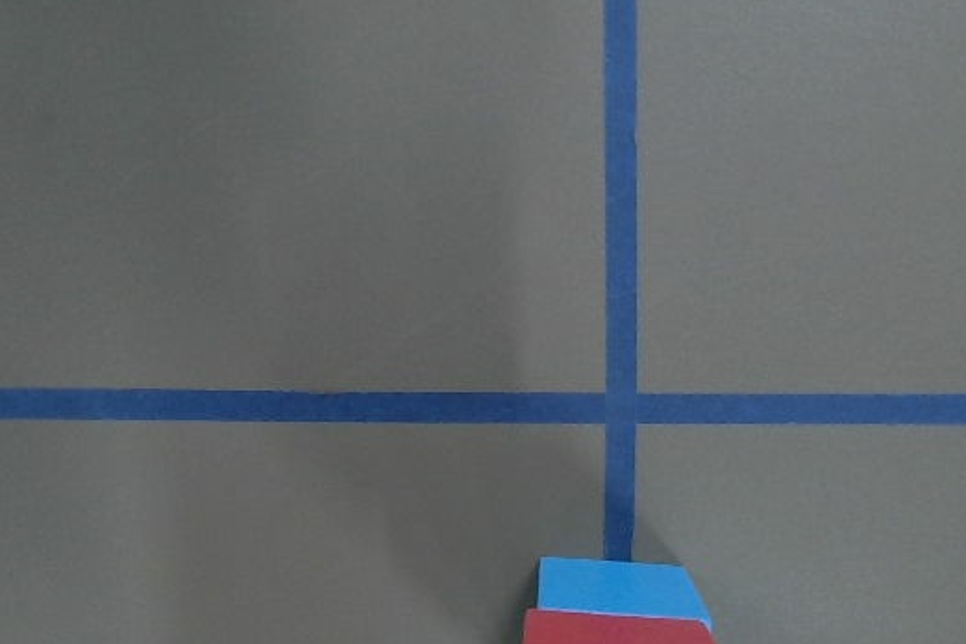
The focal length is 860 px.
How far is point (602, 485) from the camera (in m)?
0.279
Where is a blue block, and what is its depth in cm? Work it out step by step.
Pixel: (574, 585)
Endpoints: (540, 580), (700, 597)
Apparent span = sqrt((700 - 540)**2 + (597 - 580)**2) = 161 px
Actual span ~ 4.8 cm
Depth = focal length * actual span / apparent span = 860 * 4.8 / 161 = 25.6 cm
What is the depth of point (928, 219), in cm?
26.9
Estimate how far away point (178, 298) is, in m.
0.268
